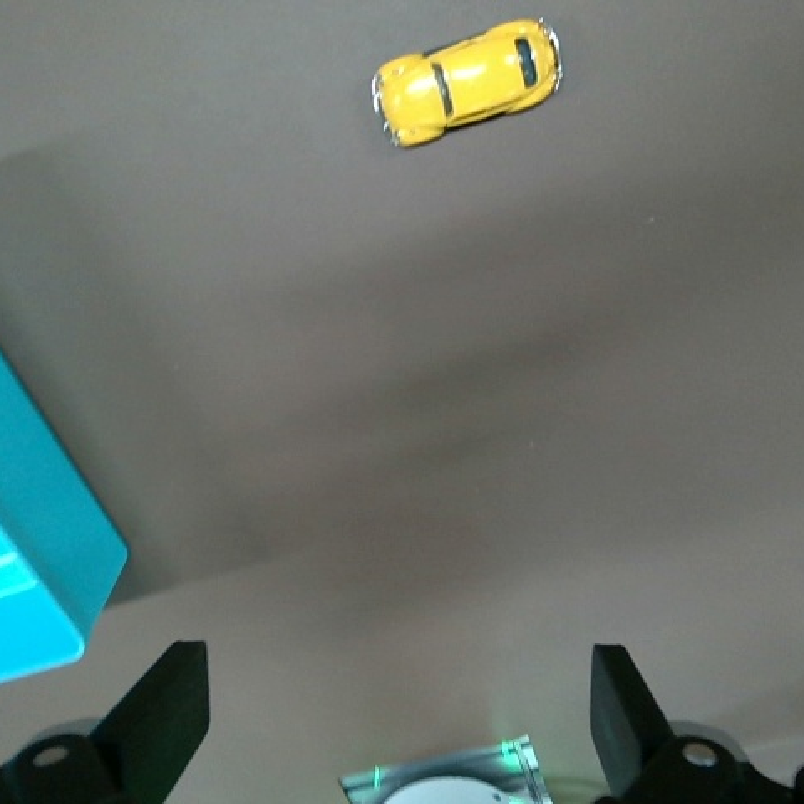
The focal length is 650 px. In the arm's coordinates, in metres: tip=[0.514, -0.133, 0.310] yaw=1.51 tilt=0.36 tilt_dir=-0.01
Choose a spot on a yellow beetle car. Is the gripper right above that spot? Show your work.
Yellow beetle car: pixel (503, 71)
Spot straight below the gripper: (418, 303)
Offset right in the image: about 0.054 m
Offset up in the image: about 0.142 m
Image right, in the arm's axes = (cos(yaw), sin(yaw)) = (cos(1.51), sin(1.51)) = (0.061, 0.998)
Image up, in the arm's axes = (-sin(yaw), cos(yaw)) = (-0.998, 0.061)
Move = offset right * image right + offset up * image up = 0.054 * (0.061, 0.998) + 0.142 * (-0.998, 0.061) = (-0.138, 0.063) m
Target = tip + move = (0.514, -0.133) + (-0.138, 0.063) = (0.376, -0.070) m
Length of the move = sqrt((-0.138)^2 + 0.063^2) = 0.152 m
Lined up (within 0.02 m)? 0.152 >= 0.02, so no
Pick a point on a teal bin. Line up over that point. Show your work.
Teal bin: pixel (12, 548)
Spot straight below the gripper: (418, 303)
Offset right in the image: about -0.256 m
Offset up in the image: about -0.120 m
Image right, in the arm's axes = (cos(yaw), sin(yaw)) = (cos(1.51), sin(1.51)) = (0.061, 0.998)
Image up, in the arm's axes = (-sin(yaw), cos(yaw)) = (-0.998, 0.061)
Move = offset right * image right + offset up * image up = -0.256 * (0.061, 0.998) + (-0.120) * (-0.998, 0.061) = (0.104, -0.263) m
Target = tip + move = (0.514, -0.133) + (0.104, -0.263) = (0.618, -0.396) m
Length of the move = sqrt(0.104^2 + (-0.263)^2) = 0.283 m
Already lined up (within 0.02 m)? 0.283 >= 0.02, so no
